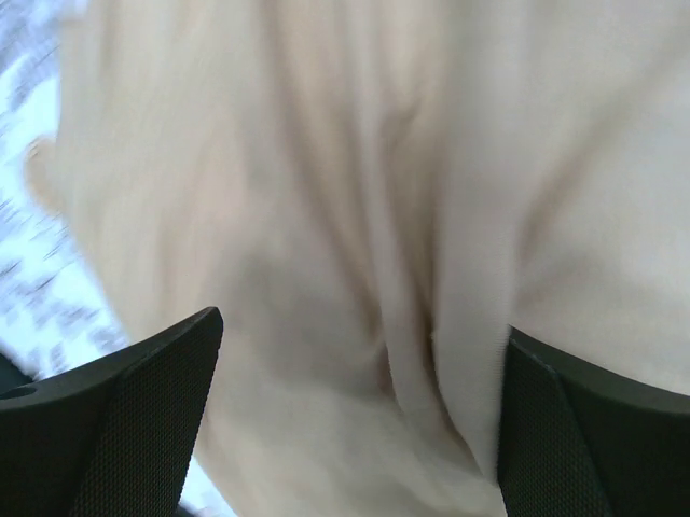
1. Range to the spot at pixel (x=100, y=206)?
Roughly 0.201 m
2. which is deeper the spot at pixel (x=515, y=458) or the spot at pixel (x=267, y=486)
The spot at pixel (x=267, y=486)
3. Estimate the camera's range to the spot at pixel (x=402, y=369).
Roughly 0.153 m
